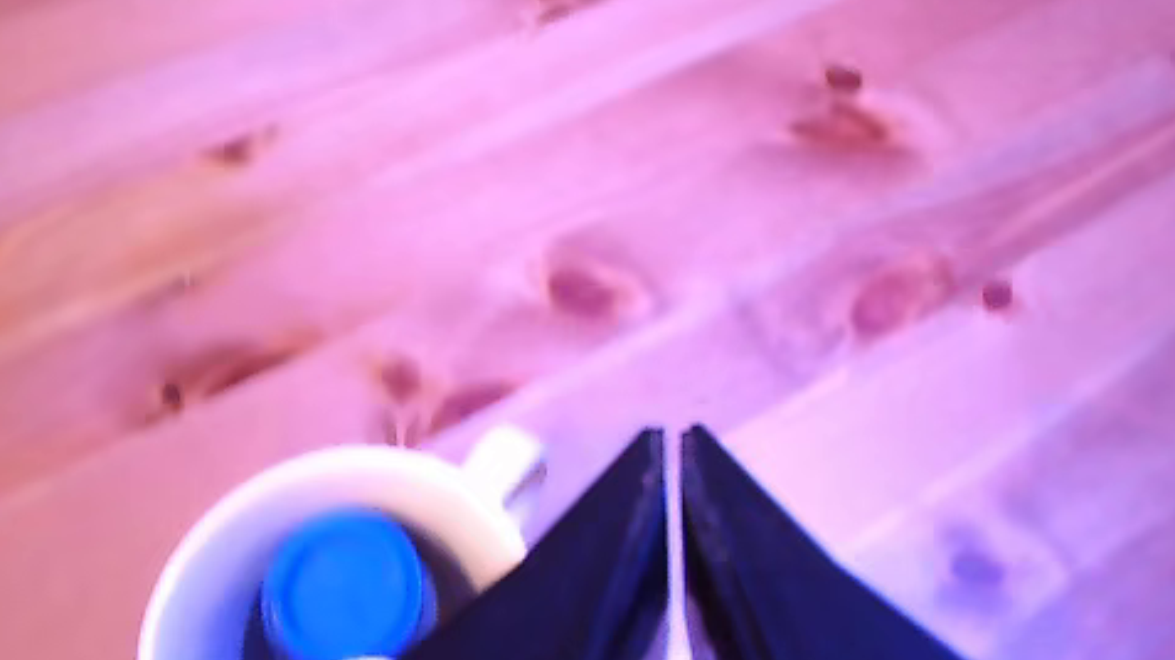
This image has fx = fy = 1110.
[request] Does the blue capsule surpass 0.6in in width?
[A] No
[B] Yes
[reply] [B] Yes
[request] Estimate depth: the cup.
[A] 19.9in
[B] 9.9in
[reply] [B] 9.9in
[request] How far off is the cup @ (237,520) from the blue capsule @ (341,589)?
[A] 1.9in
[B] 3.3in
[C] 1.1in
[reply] [C] 1.1in
